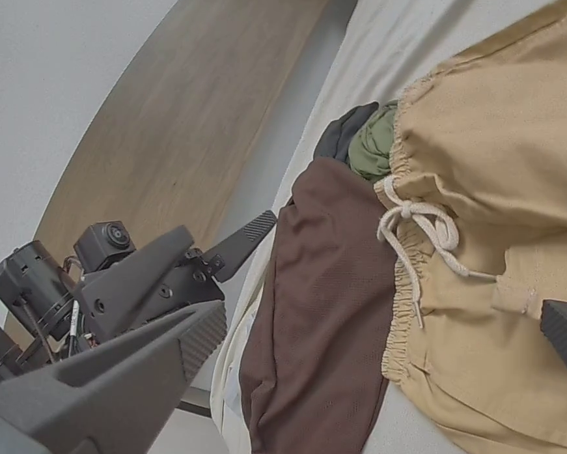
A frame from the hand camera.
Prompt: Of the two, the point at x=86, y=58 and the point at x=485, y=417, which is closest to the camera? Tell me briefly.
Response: The point at x=485, y=417, it seems.

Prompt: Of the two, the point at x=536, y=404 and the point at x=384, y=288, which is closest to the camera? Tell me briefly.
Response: The point at x=536, y=404, it seems.

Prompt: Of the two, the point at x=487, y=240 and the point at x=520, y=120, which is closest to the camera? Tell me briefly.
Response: The point at x=520, y=120, it seems.

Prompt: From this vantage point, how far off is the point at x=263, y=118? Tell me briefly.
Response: 34.8 inches.

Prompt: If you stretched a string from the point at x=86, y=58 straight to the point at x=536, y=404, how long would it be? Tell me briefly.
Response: I get 42.5 inches.

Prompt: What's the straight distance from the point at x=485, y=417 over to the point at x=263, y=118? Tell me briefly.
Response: Around 33.0 inches, point to point.

